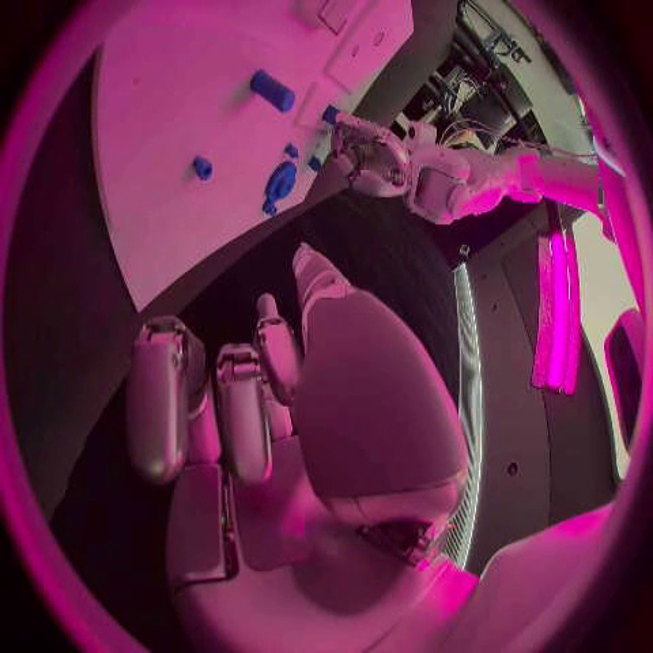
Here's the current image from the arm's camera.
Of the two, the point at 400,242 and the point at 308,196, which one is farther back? The point at 400,242
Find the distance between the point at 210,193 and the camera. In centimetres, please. 15 cm
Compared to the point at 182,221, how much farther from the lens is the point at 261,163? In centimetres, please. 5 cm
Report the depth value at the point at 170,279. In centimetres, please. 18 cm
